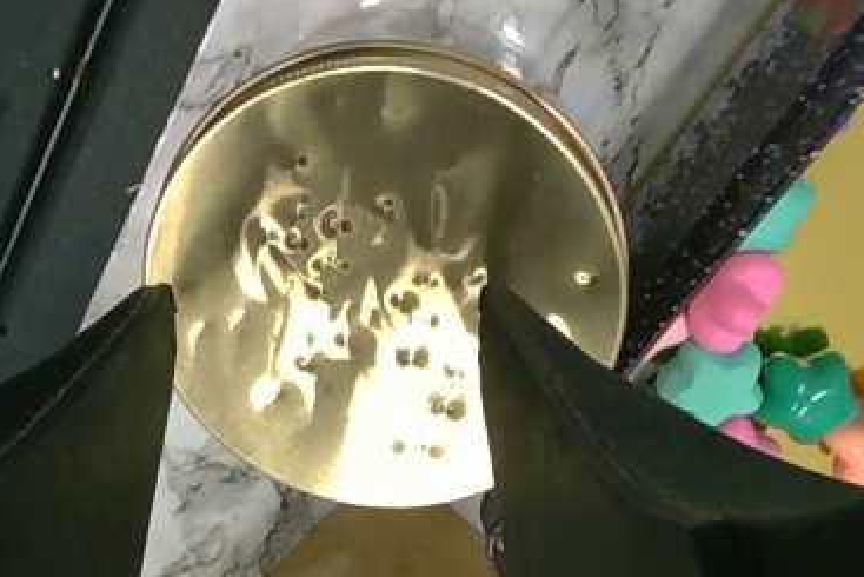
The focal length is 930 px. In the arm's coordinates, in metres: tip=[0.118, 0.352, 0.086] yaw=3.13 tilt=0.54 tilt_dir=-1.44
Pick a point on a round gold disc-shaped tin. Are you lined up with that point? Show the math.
Round gold disc-shaped tin: pixel (342, 206)
Spot straight below the gripper: (329, 288)
Gap right in the image ~ 0.003 m
Gap up in the image ~ 0.014 m
Image right, in the arm's axes = (cos(yaw), sin(yaw)) = (cos(3.13), sin(3.13)) = (-1.000, 0.012)
Image up, in the arm's axes = (-sin(yaw), cos(yaw)) = (-0.012, -1.000)
Move = gap right * image right + gap up * image up = 0.003 * (-1.000, 0.012) + 0.014 * (-0.012, -1.000) = (-0.003, -0.014) m
New position = tip + move = (0.118, 0.352) + (-0.003, -0.014) = (0.115, 0.338) m
Length of the move = sqrt((-0.003)**2 + (-0.014)**2) = 0.014 m
Lined up (within 0.02 m)? 0.014 < 0.02, so yes
